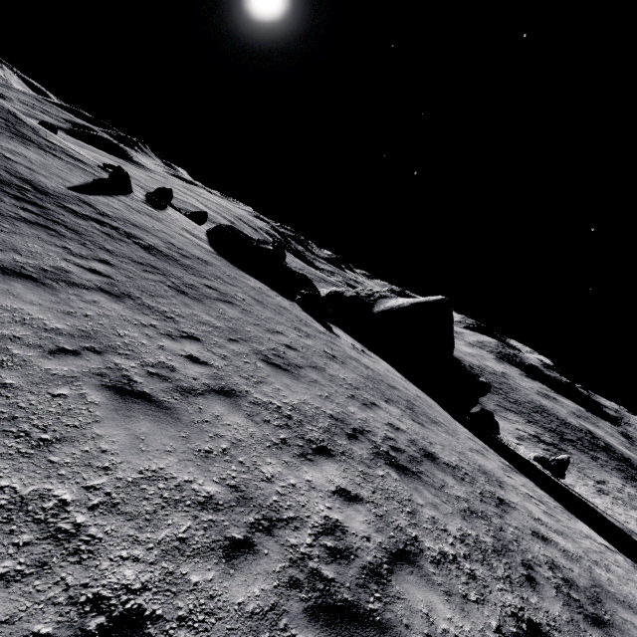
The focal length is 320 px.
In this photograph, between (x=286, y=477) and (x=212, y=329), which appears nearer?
(x=286, y=477)

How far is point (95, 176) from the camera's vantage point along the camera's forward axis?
20047 mm

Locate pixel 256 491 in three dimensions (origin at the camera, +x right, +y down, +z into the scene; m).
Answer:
(-0.89, 2.47, 4.55)

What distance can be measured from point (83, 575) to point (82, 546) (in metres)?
0.26

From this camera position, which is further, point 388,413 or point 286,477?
point 388,413

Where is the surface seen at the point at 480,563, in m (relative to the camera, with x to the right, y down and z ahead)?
(2.86, 4.34, 5.64)

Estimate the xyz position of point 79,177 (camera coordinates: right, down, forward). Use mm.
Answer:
(-13188, -7759, 17547)

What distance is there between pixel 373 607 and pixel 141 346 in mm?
5729

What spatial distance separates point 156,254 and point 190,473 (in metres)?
10.6

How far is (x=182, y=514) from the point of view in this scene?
372cm

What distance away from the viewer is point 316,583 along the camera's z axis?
375cm

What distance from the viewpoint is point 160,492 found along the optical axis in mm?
3826

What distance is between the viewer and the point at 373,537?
4887 mm

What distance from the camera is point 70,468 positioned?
3555 millimetres

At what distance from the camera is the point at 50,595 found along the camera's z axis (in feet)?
8.43

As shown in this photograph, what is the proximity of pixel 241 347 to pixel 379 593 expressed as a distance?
615 cm

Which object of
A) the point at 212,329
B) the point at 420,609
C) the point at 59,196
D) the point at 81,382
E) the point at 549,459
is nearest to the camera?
the point at 420,609

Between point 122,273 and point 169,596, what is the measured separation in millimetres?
8598

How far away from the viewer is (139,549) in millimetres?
3172

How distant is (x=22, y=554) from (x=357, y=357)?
12.7m

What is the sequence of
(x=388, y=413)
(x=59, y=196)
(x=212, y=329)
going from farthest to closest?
(x=59, y=196)
(x=388, y=413)
(x=212, y=329)

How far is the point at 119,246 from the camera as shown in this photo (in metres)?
11.3
